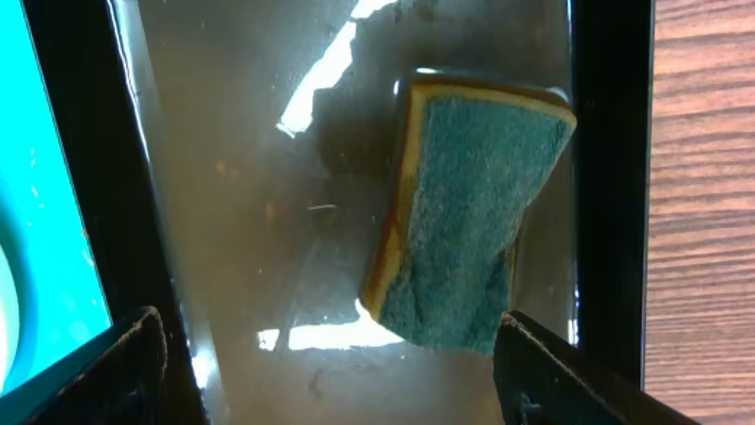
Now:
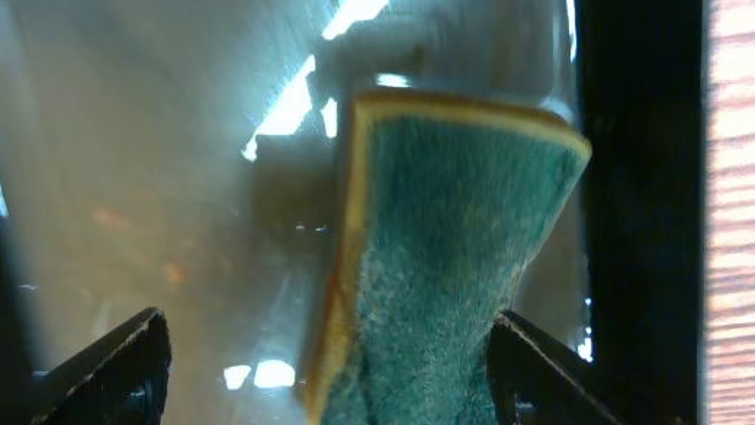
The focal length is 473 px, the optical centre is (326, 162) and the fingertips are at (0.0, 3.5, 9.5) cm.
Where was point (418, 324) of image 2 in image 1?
[453, 239]
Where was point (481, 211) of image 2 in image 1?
[498, 161]
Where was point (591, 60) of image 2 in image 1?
[582, 58]
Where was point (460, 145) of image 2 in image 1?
[486, 117]
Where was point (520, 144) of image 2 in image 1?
[527, 116]
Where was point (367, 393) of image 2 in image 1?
[415, 290]
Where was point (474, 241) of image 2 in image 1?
[493, 182]
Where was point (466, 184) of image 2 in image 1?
[489, 144]
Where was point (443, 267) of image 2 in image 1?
[471, 199]
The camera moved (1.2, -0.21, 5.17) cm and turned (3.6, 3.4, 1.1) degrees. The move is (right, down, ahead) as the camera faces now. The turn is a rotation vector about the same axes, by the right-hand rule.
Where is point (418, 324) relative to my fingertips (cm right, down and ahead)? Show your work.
Same point in image 1: (453, 239)
Lens distortion: small
With the camera's turn undone = (453, 239) rotated by (-3.6, -3.4, -1.1) degrees = (426, 266)
Disparity in y = 266 - 324 = -58 px
Pixels from centre = 266 - 162 = 104 px
Depth = (focal length * move down - pixels from centre * move ahead) / disparity = (473 * (-0.21) - 104 * 5.17) / (-58) = (-99.33 - 537.68) / (-58) = -637.01 / (-58) = 11.0 cm
Right of the camera = (x - centre x) * depth / focal length = (418 - 326) * 11.0 / 473 = 2.1 cm
Down from the camera = (y - centre y) * depth / focal length = (324 - 162) * 11.0 / 473 = 3.8 cm
Offset = (right, down, depth) - fingertips = (2.1, 3.8, 11.0) - (0.0, 3.5, 9.5) = (2.1, 0.3, 1.5) cm
Between the fingers? maybe
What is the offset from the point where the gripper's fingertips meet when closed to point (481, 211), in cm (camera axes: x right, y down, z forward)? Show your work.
Same point in image 1: (498, 161)
Lens distortion: small
With the camera's turn undone = (498, 161) rotated by (-3.6, -3.4, -1.1) degrees = (467, 188)
Disparity in y = 188 - 211 = -23 px
Pixels from centre = 188 - 162 = 26 px
Depth = (focal length * move down - pixels from centre * move ahead) / disparity = (473 * (-0.21) - 26 * 5.17) / (-23) = (-99.33 - 134.42) / (-23) = -233.75 / (-23) = 10.2 cm
Right of the camera = (x - centre x) * depth / focal length = (481 - 326) * 10.2 / 473 = 3.3 cm
Down from the camera = (y - centre y) * depth / focal length = (211 - 162) * 10.2 / 473 = 1.1 cm
Offset = (right, down, depth) - fingertips = (3.3, 1.1, 10.2) - (0.0, 3.5, 9.5) = (3.3, -2.4, 0.7) cm
Between the fingers? no
